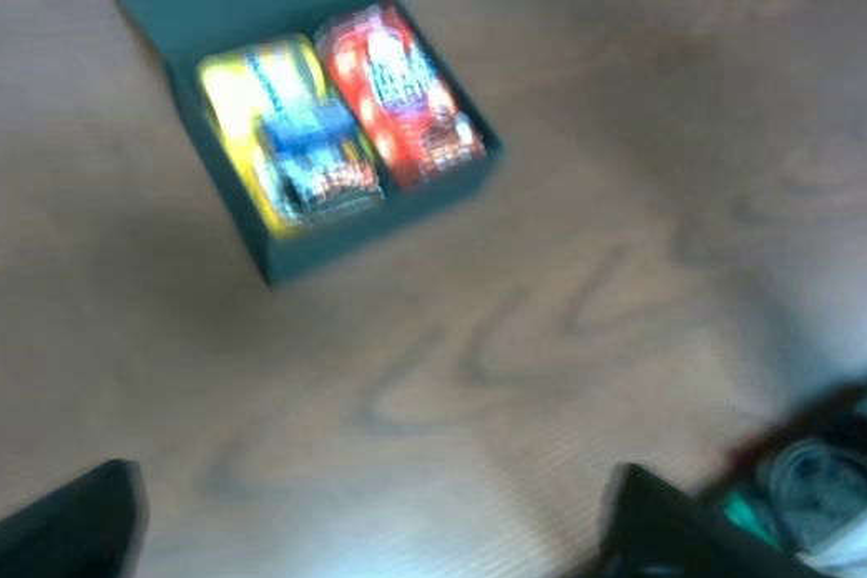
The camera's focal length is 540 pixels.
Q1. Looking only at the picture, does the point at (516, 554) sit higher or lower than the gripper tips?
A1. lower

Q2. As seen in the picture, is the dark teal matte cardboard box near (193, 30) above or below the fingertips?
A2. above

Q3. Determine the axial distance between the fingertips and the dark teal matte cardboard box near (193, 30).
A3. 38.3 cm

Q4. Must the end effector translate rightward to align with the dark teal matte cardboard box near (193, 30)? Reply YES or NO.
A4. NO

